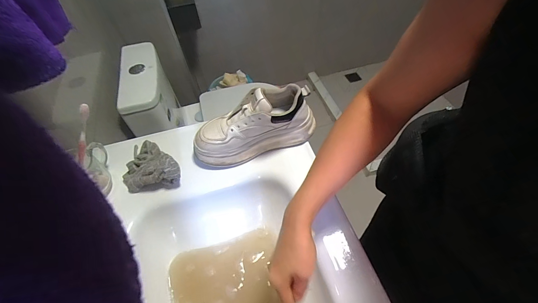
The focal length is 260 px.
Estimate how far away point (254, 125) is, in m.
0.493
